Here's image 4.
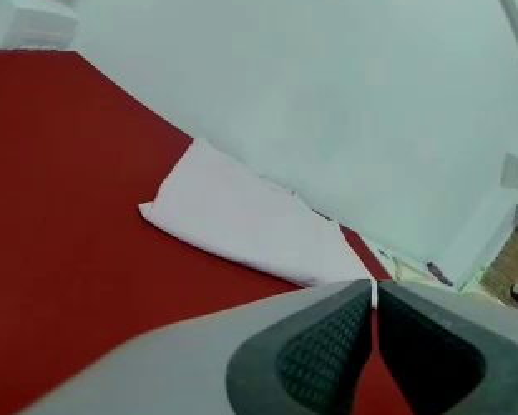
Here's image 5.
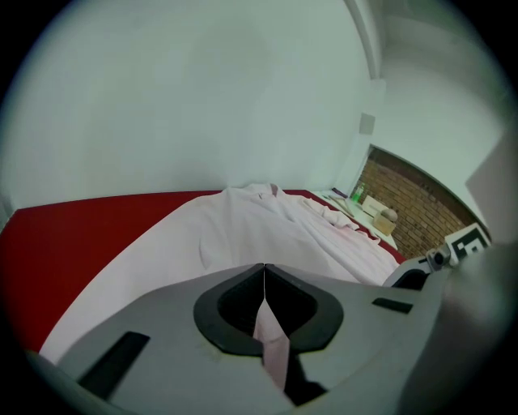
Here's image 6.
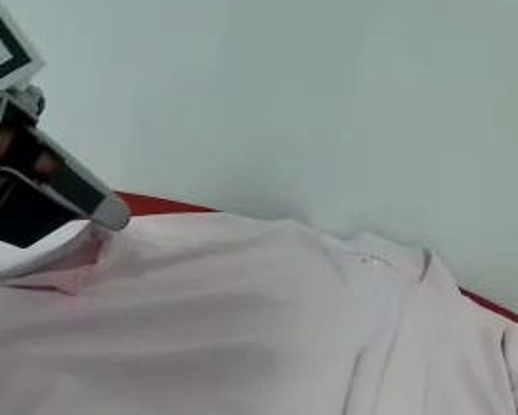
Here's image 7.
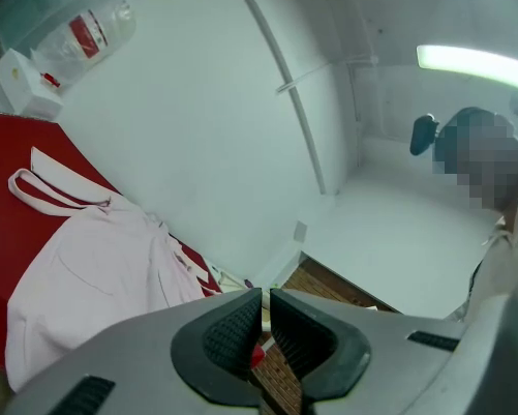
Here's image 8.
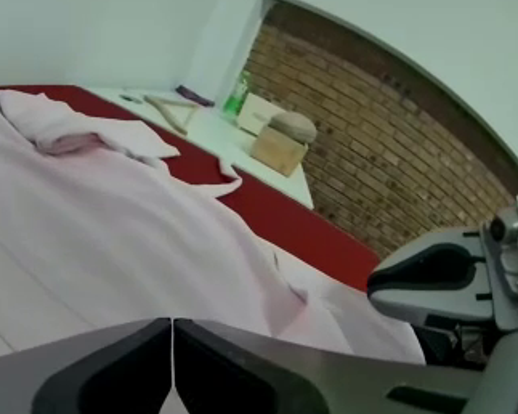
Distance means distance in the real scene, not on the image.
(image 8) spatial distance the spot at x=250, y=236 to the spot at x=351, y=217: 135 cm
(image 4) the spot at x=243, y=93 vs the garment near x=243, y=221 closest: The garment near x=243, y=221
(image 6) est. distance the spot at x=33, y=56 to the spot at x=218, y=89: 36 cm
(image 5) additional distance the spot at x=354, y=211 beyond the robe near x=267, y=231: 46 cm
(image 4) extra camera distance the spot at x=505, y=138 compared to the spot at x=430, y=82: 15 cm
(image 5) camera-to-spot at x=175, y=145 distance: 21 cm
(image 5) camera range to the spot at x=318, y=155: 65 cm
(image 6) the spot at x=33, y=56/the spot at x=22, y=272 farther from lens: The spot at x=22, y=272
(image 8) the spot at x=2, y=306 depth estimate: 7 cm
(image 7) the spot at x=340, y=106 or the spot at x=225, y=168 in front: The spot at x=225, y=168
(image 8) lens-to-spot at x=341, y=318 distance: 23 cm
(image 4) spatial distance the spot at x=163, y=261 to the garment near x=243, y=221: 19 cm
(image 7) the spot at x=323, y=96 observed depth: 121 cm
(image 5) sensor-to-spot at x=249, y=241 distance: 19 cm
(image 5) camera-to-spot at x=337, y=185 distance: 120 cm
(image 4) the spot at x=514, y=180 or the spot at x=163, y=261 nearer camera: The spot at x=163, y=261
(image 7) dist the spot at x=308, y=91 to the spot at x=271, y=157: 66 cm
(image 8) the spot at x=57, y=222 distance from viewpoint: 13 cm
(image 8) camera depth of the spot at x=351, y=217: 148 cm
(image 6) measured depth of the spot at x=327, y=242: 43 cm
